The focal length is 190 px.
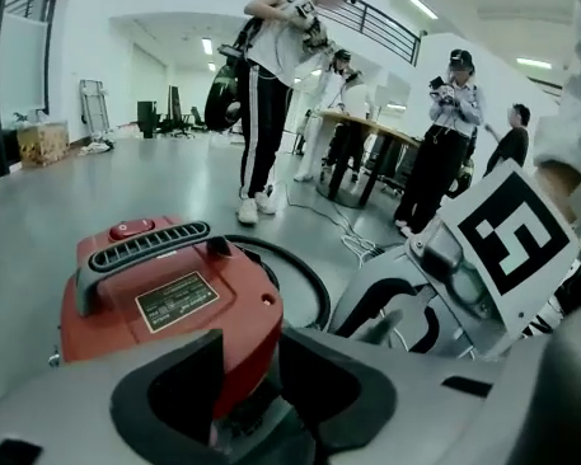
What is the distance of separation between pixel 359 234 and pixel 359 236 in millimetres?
47

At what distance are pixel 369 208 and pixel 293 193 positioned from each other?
34.10 inches

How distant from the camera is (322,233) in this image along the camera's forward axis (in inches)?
50.72

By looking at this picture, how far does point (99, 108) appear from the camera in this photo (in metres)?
1.865

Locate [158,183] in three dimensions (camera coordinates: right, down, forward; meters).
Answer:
(-1.053, -0.411, 1.300)

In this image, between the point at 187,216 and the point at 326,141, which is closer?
the point at 187,216

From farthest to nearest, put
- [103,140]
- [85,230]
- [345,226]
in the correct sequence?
[103,140], [345,226], [85,230]

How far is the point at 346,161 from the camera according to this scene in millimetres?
1748

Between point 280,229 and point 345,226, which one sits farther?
point 345,226

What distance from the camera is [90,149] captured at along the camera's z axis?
157.5cm

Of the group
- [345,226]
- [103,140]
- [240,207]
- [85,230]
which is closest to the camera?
[85,230]

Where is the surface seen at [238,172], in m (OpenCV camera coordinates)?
(-0.555, -0.668, 1.995)

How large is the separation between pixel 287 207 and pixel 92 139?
325.3cm

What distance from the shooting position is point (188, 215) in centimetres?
103.5

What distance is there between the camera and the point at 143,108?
3.233 metres

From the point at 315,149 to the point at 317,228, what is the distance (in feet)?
3.934

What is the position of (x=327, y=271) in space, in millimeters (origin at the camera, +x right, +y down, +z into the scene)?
(187, 193, 964)

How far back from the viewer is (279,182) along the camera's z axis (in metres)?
2.006

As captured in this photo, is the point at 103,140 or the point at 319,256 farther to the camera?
the point at 103,140

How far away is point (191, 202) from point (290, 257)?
783mm

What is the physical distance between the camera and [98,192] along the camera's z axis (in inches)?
37.90

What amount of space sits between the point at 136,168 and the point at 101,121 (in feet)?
6.720

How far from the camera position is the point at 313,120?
1971mm
